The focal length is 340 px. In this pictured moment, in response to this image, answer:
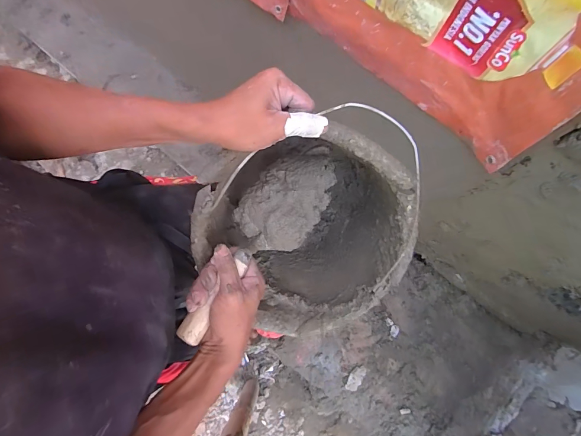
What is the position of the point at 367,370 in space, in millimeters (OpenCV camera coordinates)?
(276, 544, 1219)

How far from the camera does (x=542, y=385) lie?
100.1cm

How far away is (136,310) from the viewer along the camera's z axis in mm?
323

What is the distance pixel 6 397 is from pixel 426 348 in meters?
1.294

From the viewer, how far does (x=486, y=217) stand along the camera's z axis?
0.775 m

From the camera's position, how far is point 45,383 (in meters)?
0.189

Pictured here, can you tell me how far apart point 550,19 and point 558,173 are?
0.250 metres

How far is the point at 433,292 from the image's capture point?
1.268 metres

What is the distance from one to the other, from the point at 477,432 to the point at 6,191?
1353mm

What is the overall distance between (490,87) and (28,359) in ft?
2.012

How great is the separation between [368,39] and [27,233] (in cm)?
56.7

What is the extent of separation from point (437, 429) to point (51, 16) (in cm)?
217.5

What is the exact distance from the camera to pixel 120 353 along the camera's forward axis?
0.274 metres

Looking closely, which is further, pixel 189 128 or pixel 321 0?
pixel 321 0

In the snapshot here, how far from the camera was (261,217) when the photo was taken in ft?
1.489

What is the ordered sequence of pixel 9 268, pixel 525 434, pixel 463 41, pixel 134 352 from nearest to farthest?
pixel 9 268 → pixel 134 352 → pixel 463 41 → pixel 525 434

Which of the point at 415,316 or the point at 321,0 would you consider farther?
the point at 415,316

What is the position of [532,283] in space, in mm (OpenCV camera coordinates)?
(630, 171, 890)

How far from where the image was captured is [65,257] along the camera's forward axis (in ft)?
0.778

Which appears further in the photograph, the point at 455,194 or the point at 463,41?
the point at 455,194

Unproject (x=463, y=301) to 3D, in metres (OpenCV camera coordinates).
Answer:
(0.617, 0.296, 1.216)

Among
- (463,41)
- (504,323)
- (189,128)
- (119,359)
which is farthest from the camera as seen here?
(504,323)

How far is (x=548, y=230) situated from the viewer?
663 millimetres
